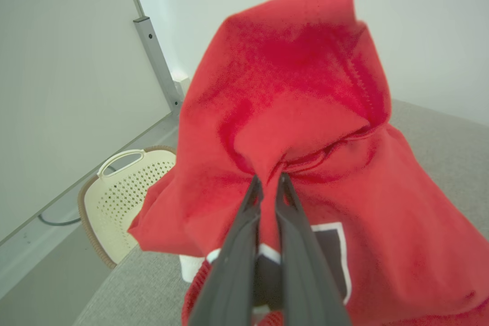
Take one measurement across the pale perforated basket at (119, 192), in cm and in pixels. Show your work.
True size: about 24.8 cm
Edge pixels: (94, 247), (140, 149)
Size in the image = sqrt((140 - 94)^2 + (247 - 149)^2) = 108 px
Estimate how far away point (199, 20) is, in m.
0.57
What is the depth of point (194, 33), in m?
0.61
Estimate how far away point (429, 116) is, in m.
0.31
